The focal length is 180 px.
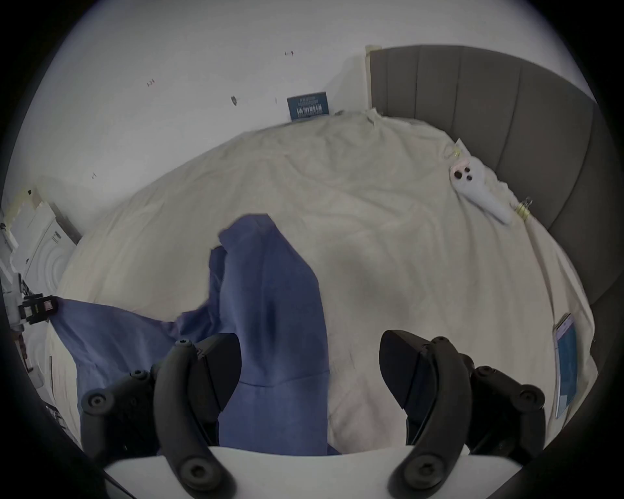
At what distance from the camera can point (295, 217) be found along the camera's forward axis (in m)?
0.243

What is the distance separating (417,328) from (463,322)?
52 millimetres

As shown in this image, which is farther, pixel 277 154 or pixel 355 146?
pixel 277 154

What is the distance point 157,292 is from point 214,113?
0.784 metres

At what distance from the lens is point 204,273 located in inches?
8.49

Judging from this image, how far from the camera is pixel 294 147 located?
40.5 centimetres

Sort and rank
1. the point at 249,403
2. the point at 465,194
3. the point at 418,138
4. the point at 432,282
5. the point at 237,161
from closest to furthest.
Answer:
the point at 249,403 → the point at 432,282 → the point at 465,194 → the point at 418,138 → the point at 237,161

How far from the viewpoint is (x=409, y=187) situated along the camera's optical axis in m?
0.242

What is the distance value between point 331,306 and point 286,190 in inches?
7.86

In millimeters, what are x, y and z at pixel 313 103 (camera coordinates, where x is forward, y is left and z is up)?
(659, -6, 657)

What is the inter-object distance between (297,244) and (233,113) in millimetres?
783

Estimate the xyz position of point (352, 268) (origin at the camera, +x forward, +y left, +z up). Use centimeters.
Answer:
(18.5, -4.1, -1.9)

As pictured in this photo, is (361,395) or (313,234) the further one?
(313,234)

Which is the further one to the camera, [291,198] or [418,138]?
[418,138]

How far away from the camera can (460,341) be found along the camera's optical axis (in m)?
0.120

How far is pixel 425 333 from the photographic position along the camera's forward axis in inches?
5.26

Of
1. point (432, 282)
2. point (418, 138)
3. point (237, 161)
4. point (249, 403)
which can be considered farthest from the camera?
point (237, 161)

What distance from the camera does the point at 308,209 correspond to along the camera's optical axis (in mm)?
247

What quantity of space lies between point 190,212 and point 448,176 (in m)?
0.489

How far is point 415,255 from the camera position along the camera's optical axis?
0.588 feet

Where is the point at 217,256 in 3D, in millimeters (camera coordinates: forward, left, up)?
(204, 115, -8)

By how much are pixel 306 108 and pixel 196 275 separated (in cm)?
82.1

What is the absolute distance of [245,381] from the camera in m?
0.106
